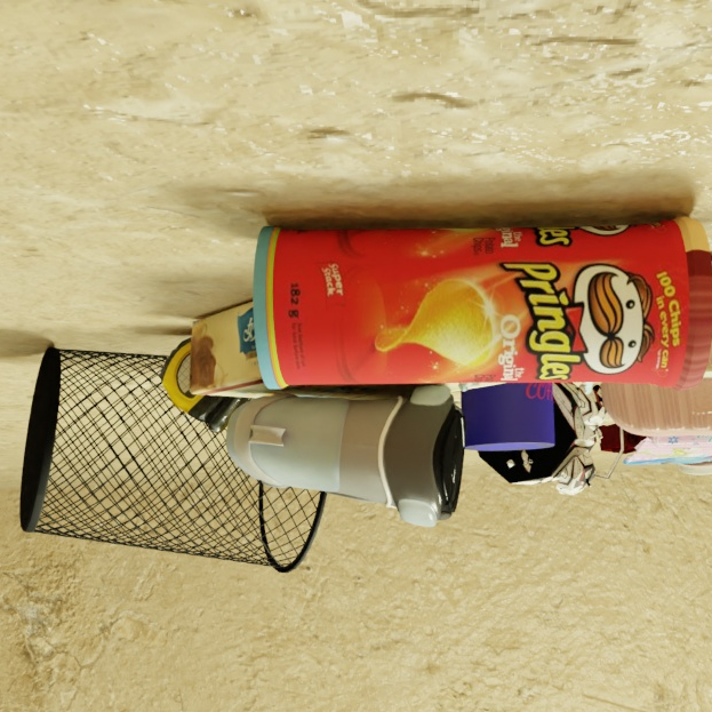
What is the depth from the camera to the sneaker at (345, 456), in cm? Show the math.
Edges: (227, 451), (463, 436)
Real span parallel to the image plane ≈ 17.2 cm
Span in the image = √((463 - 227)² + (451 - 436)²) = 236 px
Focal length ≈ 1050 px
Depth = focal length × real span / span in the image = 1050 × 17.2 / 236 = 76.5 cm
